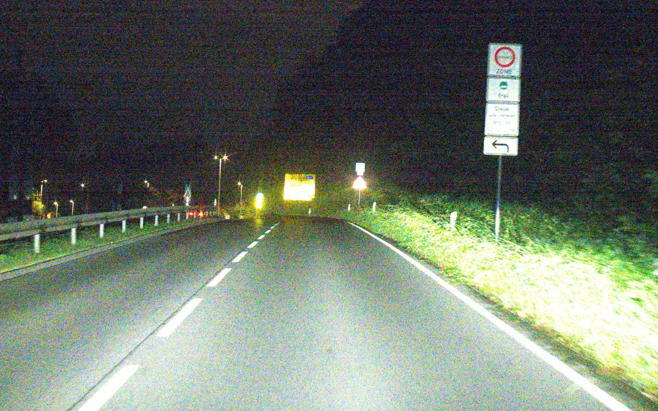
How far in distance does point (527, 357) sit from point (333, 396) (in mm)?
2679

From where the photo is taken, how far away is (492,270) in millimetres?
16336

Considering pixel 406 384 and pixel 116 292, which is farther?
pixel 116 292

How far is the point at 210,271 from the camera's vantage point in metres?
20.9

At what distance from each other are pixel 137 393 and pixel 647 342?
395cm

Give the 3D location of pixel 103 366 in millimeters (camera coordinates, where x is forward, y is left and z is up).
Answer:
(10002, 1915, -1360)

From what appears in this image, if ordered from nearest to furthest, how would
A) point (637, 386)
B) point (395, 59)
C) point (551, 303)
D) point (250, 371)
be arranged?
point (637, 386)
point (250, 371)
point (551, 303)
point (395, 59)

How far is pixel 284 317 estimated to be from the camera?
13.8 m

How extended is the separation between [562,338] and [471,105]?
52.3 feet

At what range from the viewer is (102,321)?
13.4m

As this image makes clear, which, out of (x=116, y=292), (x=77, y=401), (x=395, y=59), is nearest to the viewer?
(x=77, y=401)

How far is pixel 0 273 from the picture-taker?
19344mm

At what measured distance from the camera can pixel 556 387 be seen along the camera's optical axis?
9.16 meters

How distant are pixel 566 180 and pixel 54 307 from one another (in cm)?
947

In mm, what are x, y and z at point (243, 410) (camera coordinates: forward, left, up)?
(8072, 585, -1393)

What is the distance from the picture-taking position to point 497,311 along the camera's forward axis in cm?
1453

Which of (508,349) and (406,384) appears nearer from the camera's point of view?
(406,384)

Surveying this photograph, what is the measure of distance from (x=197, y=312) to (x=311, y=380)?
521 centimetres

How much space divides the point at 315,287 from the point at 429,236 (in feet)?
25.8

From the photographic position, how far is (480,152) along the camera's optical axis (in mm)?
26984

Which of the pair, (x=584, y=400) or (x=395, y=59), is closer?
(x=584, y=400)

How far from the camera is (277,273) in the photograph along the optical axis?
2077cm

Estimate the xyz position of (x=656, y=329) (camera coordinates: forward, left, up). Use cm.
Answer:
(856, -238, -89)
